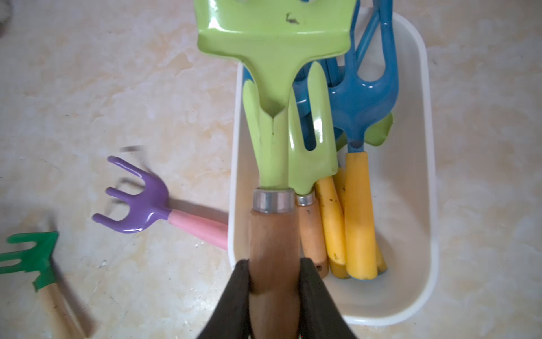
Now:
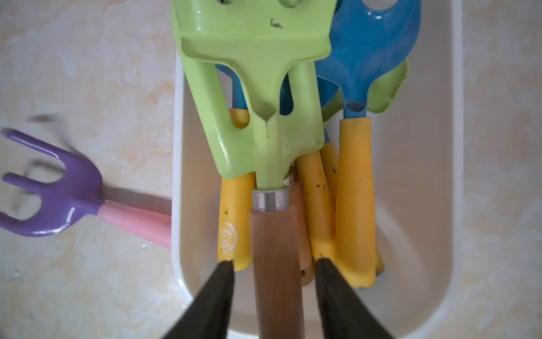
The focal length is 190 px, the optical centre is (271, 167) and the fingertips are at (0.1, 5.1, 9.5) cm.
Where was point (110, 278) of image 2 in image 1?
[170, 270]
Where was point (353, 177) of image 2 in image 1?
[356, 195]
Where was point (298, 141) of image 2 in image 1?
[316, 169]
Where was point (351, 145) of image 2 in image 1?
[354, 170]
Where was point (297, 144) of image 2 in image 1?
[317, 168]
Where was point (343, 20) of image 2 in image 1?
[346, 87]
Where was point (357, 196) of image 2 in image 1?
[360, 209]
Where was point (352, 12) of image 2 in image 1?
[352, 83]
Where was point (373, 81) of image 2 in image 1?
[368, 127]
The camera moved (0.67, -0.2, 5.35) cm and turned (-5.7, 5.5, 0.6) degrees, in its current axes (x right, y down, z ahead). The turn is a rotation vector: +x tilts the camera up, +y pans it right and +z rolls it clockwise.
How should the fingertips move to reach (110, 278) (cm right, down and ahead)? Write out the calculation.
Match in image 1: (170, 270)
Lens distortion: small
Without the rotation = (170, 270) rotated by (5.7, -5.5, -0.6) degrees = (152, 253)
Disparity in x = 152 − 110 = 42 px
Pixels from centre = 152 − 271 = -119 px
Depth = (focal length × move right − pixels from centre × move ahead) / disparity = (190 × 0.67 − (-119) × 5.35) / 42 = (127.3 − (-636.65)) / 42 = 763.95 / 42 = 18.2 cm
Right of the camera ≈ -15.5 cm
Down from the camera ≈ 10.0 cm
From the fingertips = (right, down, depth) − fingertips = (-15.5, 10.0, 18.2) − (0.1, 5.1, 9.5) = (-15.6, 4.9, 8.7) cm
Would closing now pinch that exact spot? no
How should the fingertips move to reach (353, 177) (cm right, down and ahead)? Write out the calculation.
Match in image 1: (356, 195)
Lens distortion: small
Without the rotation = (356, 195) rotated by (5.7, -5.5, -0.6) degrees = (334, 174)
Disparity in x = 334 − 353 = -19 px
Pixels from centre = 334 − 271 = 63 px
Depth = (focal length × move right − pixels from centre × move ahead) / disparity = (190 × 0.67 − 63 × 5.35) / (-19) = (127.3 − 337.05) / (-19) = -209.75 / (-19) = 11.0 cm
Right of the camera = (x − centre x) × depth / focal length = (353 − 271) × 11.0 / 190 = 4.7 cm
Down from the camera = (y − centre y) × depth / focal length = (177 − 167) × 11.0 / 190 = 0.6 cm
From the fingertips = (right, down, depth) − fingertips = (4.7, 0.6, 11.0) − (0.1, 5.1, 9.5) = (4.6, -4.5, 1.5) cm
Would closing now pinch that exact spot? no
